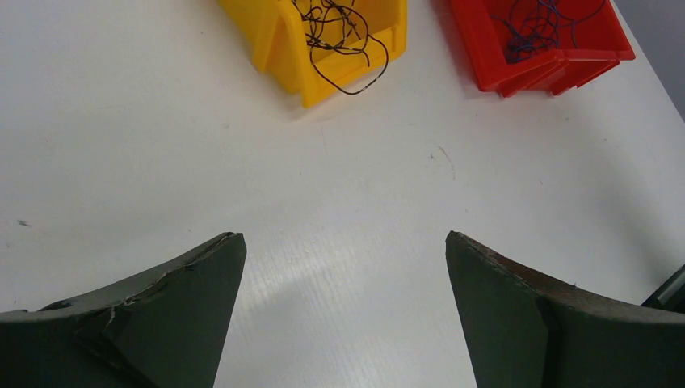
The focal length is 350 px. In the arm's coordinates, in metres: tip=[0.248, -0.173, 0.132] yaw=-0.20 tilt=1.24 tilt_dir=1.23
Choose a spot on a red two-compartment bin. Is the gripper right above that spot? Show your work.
Red two-compartment bin: at (590, 40)
Spot straight below the gripper: (286, 273)
Gap right in the image ≈ 0.316 m
Gap up in the image ≈ 0.265 m
Image right, in the arm's axes = (cos(yaw), sin(yaw)) = (cos(-0.20), sin(-0.20)) = (0.980, -0.199)
Image up, in the arm's axes = (-sin(yaw), cos(yaw)) = (0.199, 0.980)
Move = gap right * image right + gap up * image up = 0.316 * (0.980, -0.199) + 0.265 * (0.199, 0.980) = (0.362, 0.197) m
Target = tip + move = (0.248, -0.173) + (0.362, 0.197) = (0.610, 0.024) m
Distance to move = sqrt(0.362^2 + 0.197^2) = 0.412 m
Lined up (within 0.02 m)? 0.412 >= 0.02, so no
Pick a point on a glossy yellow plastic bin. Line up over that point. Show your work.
Glossy yellow plastic bin: at (267, 19)
Spot straight below the gripper: (286, 273)
Gap right in the image ≈ -0.036 m
Gap up in the image ≈ 0.156 m
Image right, in the arm's axes = (cos(yaw), sin(yaw)) = (cos(-0.20), sin(-0.20)) = (0.980, -0.199)
Image up, in the arm's axes = (-sin(yaw), cos(yaw)) = (0.199, 0.980)
Move = gap right * image right + gap up * image up = -0.036 * (0.980, -0.199) + 0.156 * (0.199, 0.980) = (-0.004, 0.160) m
Target = tip + move = (0.248, -0.173) + (-0.004, 0.160) = (0.244, -0.013) m
Distance to move = sqrt((-0.004)^2 + 0.160^2) = 0.160 m
Lined up before moving (within 0.02 m)? 0.160 >= 0.02, so no
